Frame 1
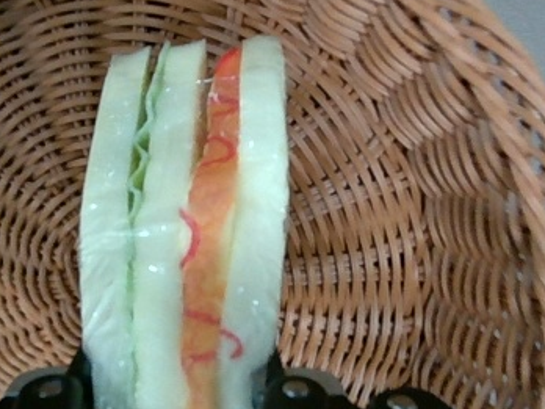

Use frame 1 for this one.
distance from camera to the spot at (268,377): 0.13 m
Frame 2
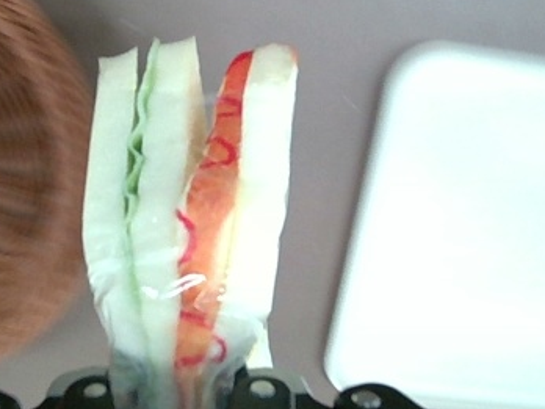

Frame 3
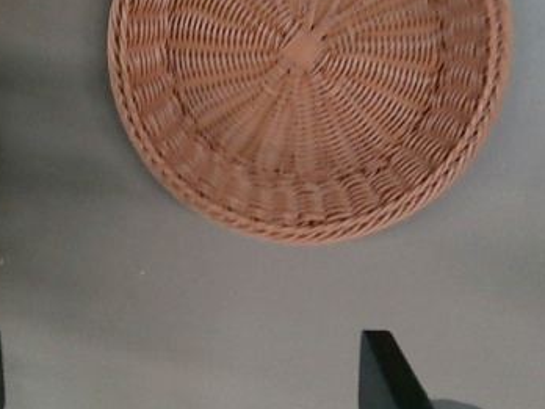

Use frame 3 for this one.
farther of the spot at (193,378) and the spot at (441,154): the spot at (193,378)
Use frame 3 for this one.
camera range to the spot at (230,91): 0.49 m
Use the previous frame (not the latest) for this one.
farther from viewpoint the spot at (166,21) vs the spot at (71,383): the spot at (166,21)
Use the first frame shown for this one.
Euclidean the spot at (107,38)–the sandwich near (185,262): 0.10 m
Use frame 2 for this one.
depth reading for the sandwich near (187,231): 0.12 m
